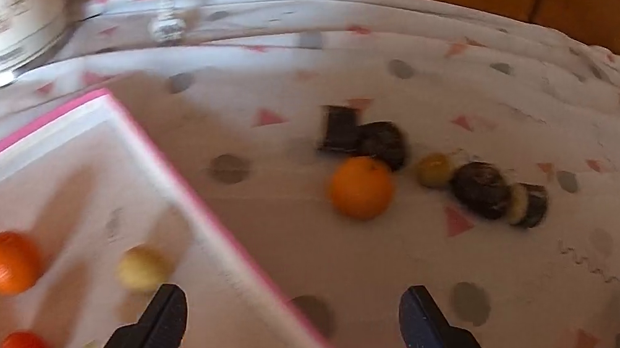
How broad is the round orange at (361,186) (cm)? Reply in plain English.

About 4.1 cm across.

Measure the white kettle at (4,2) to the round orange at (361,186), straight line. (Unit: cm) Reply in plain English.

Roughly 39.5 cm.

